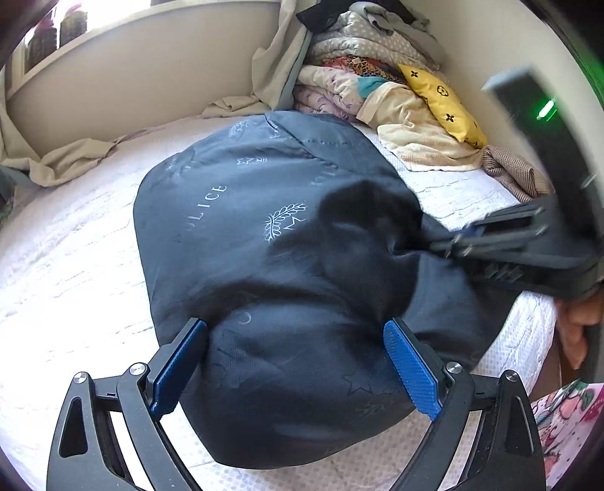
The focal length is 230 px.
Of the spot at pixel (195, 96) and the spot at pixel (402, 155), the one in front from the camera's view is the spot at pixel (402, 155).
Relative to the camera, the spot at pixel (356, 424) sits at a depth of 95 mm.
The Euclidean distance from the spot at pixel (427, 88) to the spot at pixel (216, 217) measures 735 mm.
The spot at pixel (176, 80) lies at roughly 592 mm from the camera.
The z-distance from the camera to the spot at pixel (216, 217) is 159 mm.
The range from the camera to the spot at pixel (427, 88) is 480 mm.
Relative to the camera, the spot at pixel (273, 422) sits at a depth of 91 mm.
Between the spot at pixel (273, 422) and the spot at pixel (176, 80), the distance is 983 mm.
